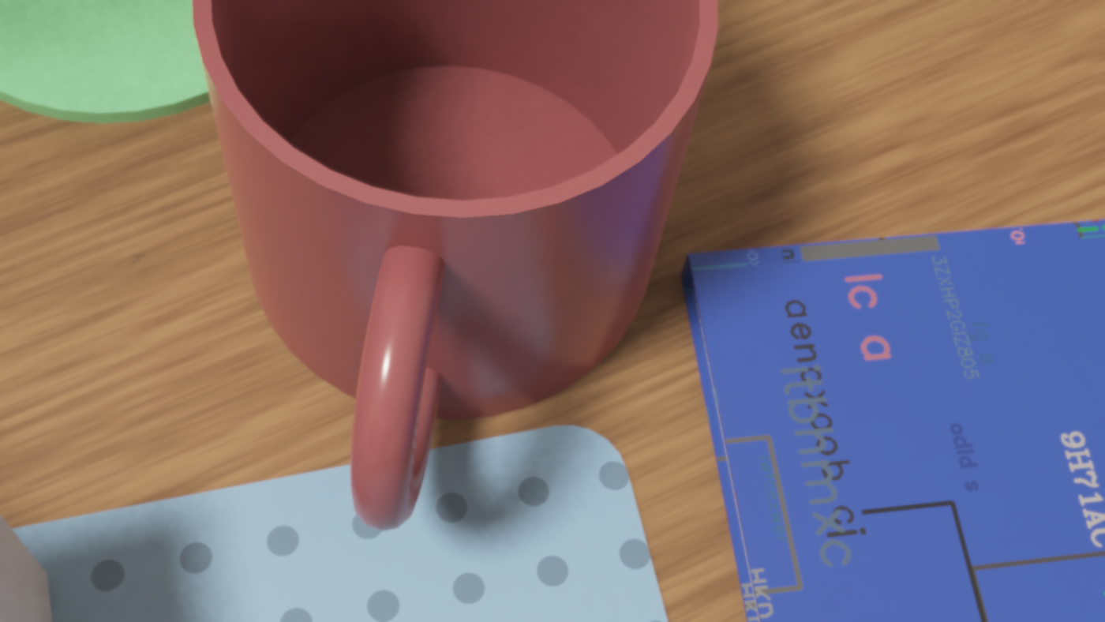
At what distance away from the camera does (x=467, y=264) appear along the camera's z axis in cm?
23.8

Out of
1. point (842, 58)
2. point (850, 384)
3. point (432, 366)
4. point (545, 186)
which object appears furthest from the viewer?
point (842, 58)

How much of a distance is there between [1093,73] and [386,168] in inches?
6.56

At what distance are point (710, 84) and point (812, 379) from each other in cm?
7.9

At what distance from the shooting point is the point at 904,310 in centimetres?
30.3

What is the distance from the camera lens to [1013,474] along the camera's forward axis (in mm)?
289

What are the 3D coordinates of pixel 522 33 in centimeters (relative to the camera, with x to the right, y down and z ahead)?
(-0.6, -5.9, 31.5)

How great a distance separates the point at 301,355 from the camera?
0.295 m

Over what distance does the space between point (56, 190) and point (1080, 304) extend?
8.46 inches

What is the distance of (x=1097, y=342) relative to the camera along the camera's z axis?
0.303 m

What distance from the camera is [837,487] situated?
0.285m

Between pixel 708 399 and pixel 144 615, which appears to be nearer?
pixel 144 615

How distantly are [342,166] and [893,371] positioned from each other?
12.2 centimetres

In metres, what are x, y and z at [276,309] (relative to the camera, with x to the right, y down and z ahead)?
(-0.053, 0.000, 0.287)

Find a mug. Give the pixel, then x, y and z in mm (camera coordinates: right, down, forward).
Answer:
[458,139], at (-20, -37, 321)

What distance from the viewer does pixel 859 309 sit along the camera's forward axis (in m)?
0.302

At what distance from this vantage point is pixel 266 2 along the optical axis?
275 millimetres
